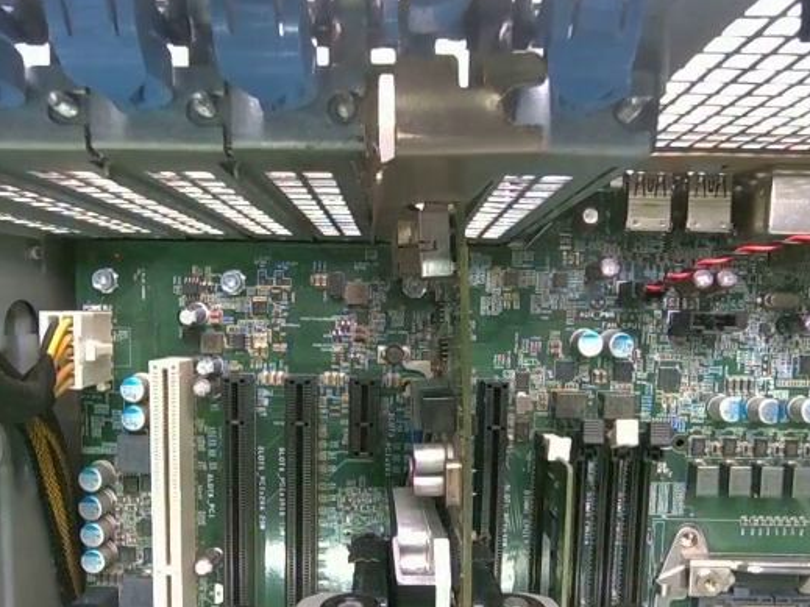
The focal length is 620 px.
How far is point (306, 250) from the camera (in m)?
0.197
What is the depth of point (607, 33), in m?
0.073
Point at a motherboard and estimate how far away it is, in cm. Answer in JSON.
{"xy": [718, 493], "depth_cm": 19.8}
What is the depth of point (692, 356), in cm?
19.8
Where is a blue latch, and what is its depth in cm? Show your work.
Position in the image: (108, 31)
Opposite edges: (57, 55), (162, 33)
Apparent size = √((162 − 57)² + (55 − 33)²) = 107 px
Physical size ≈ 1.3 cm
Depth = focal length × physical size ÷ apparent size = 620 × 1.3 ÷ 107 = 7.5 cm
